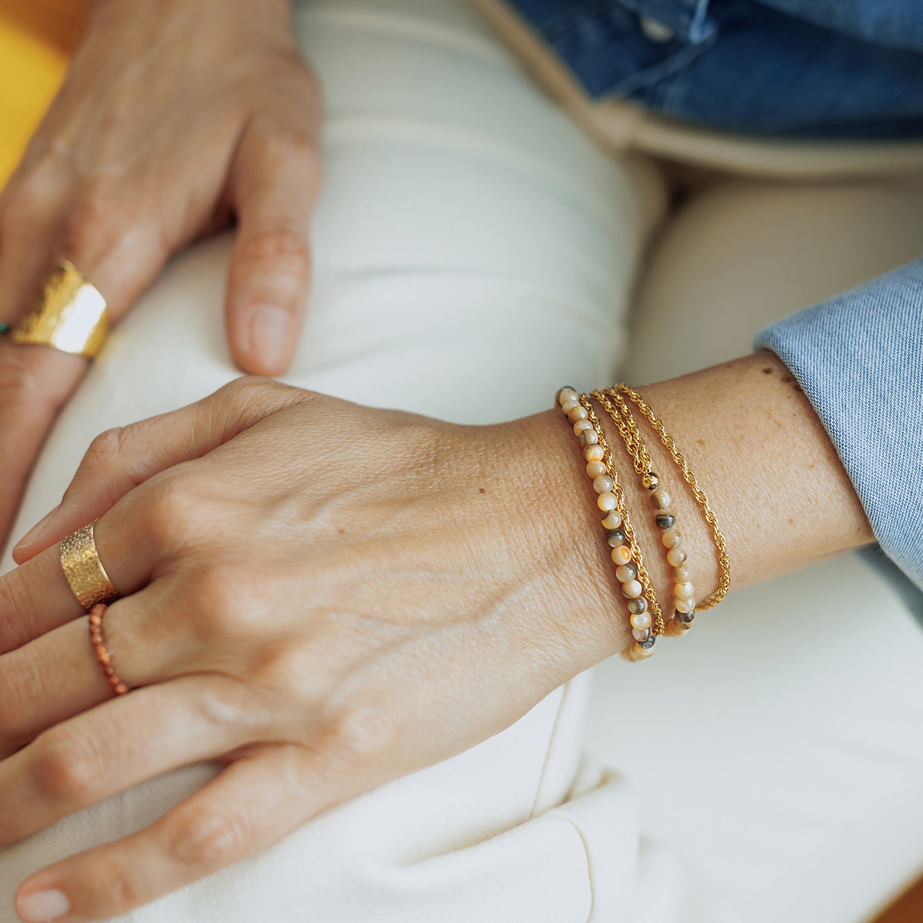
- the gold band ring at <65, 314> - width: 2.3 centimeters
- physical length of the beaded bracelet at <614, 524>: 5.7 centimeters
- less depth (the gold band ring at <65, 314> vs the beaded bracelet at <614, 524>): The beaded bracelet
